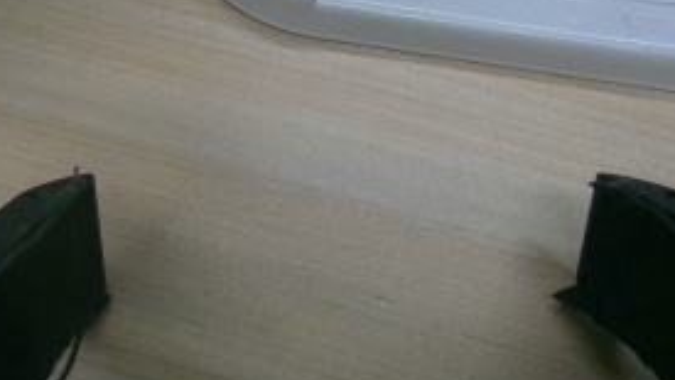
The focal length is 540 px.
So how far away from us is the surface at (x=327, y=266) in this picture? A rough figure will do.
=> About 0.10 m
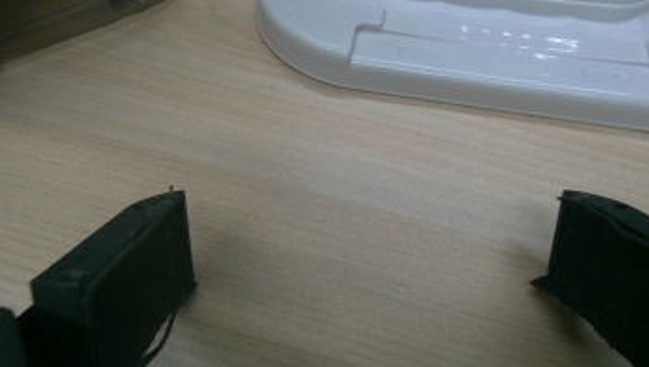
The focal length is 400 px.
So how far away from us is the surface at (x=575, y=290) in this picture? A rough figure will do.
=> About 0.08 m
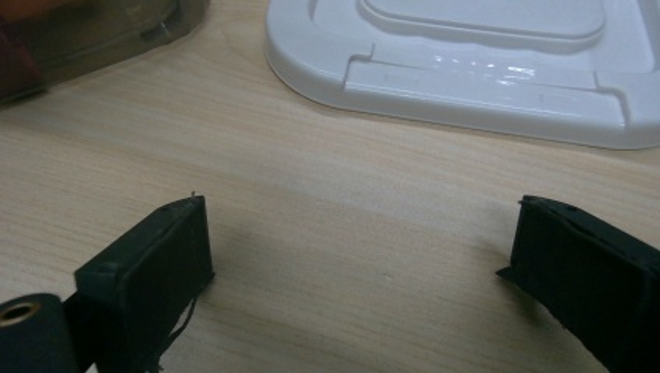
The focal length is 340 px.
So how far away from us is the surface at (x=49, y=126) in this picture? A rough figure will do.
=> About 0.12 m
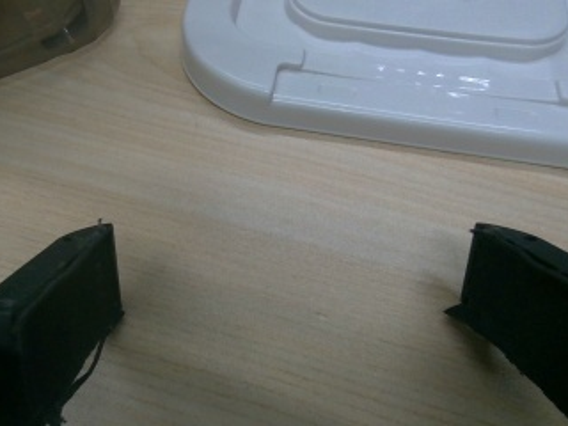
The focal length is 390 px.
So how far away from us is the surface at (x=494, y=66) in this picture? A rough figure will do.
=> About 0.13 m
